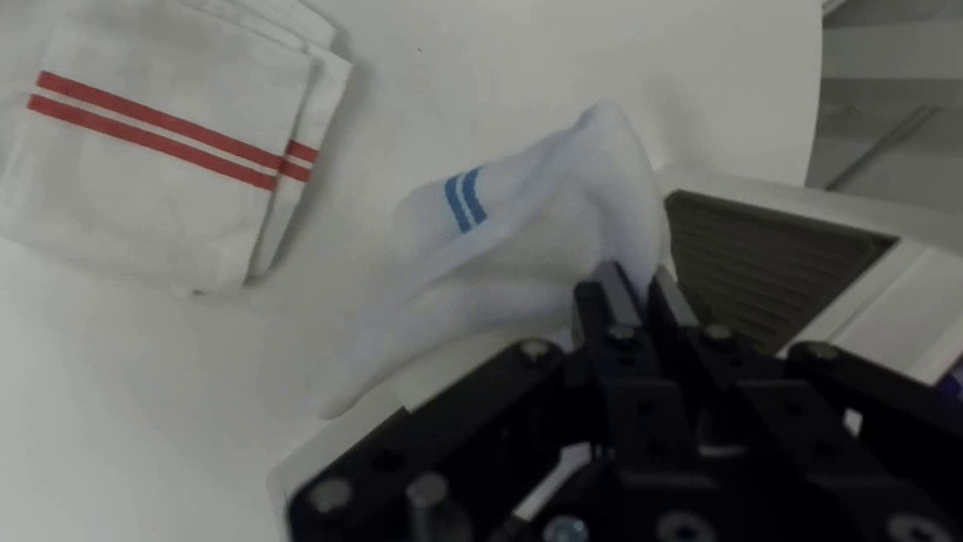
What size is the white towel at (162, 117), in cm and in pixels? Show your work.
Physical size ~ 16.7 cm
Edge pixels: (107, 273), (200, 11)
Size in pixels = sqrt((200 - 107)**2 + (273 - 11)**2) = 278 px
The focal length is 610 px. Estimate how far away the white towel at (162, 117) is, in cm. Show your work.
Distance from the camera = focal length * physical size / size in pixels = 610 * 16.7 / 278 = 36.6 cm
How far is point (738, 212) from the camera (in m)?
0.490
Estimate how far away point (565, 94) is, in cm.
51.8
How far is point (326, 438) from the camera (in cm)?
49.6
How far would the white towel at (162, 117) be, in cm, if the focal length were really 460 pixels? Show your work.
Distance from the camera = focal length * physical size / size in pixels = 460 * 16.7 / 278 = 27.6 cm
